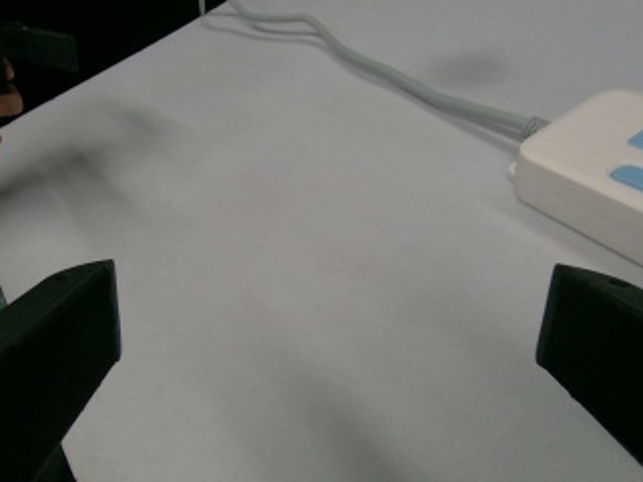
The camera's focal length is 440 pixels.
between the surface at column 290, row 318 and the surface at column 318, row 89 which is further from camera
The surface at column 318, row 89
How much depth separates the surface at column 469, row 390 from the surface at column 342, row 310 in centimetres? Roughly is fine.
4 centimetres
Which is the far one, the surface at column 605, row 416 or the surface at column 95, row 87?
The surface at column 95, row 87
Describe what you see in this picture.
A white box-shaped device with blue patches and a grey cord lies on a pale tabletop, with dark gripper fingers at the left and right edges.
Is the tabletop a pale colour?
Yes, it is.
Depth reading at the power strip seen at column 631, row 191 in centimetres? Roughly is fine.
18 centimetres
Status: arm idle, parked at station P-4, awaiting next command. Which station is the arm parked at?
P-4
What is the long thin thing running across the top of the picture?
A grey cable
